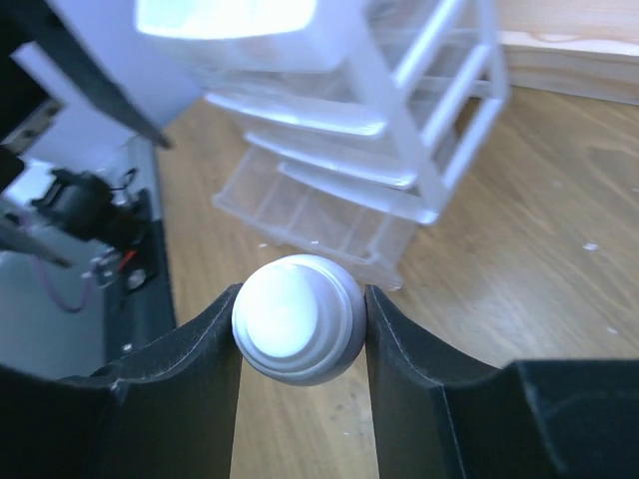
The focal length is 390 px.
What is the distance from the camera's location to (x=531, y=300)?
0.990ft

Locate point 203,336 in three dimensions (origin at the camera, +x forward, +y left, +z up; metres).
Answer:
(0.094, 0.029, -0.023)

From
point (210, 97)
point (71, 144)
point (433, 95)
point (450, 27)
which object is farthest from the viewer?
point (71, 144)

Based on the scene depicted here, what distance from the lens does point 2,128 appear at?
23.2 cm

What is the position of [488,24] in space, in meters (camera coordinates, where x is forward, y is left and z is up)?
(0.324, -0.139, 0.181)

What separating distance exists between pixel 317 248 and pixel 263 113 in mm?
153

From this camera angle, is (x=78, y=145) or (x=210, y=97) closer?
(x=210, y=97)

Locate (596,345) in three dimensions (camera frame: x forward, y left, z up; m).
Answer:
(0.269, -0.190, -0.072)

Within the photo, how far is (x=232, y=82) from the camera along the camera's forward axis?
0.336 meters

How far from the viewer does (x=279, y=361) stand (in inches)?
3.77

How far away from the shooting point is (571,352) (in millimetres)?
274

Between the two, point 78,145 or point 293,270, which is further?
point 78,145

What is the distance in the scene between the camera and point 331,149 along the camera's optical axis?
0.348 metres

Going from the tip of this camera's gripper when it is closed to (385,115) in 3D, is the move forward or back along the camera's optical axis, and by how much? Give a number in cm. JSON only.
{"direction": "forward", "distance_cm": 11.8}

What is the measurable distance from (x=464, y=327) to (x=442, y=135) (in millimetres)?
160

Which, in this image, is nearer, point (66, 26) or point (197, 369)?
point (197, 369)

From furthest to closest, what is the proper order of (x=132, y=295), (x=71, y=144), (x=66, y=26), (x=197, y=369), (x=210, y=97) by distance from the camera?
(x=71, y=144) → (x=132, y=295) → (x=210, y=97) → (x=66, y=26) → (x=197, y=369)

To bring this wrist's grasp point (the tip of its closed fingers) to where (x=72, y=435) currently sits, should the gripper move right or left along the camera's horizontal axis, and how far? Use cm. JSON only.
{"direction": "left", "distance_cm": 2.4}

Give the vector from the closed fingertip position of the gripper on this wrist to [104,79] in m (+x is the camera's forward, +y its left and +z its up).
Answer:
(0.066, 0.115, 0.110)

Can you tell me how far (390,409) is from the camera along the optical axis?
87 millimetres

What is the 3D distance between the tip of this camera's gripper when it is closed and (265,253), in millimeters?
325

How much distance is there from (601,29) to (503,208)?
8.09 inches

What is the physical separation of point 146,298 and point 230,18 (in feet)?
1.311

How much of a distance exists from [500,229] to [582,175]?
7.8 centimetres

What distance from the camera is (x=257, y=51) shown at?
24.6 centimetres

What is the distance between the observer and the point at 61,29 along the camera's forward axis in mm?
203

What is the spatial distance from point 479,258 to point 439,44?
175mm
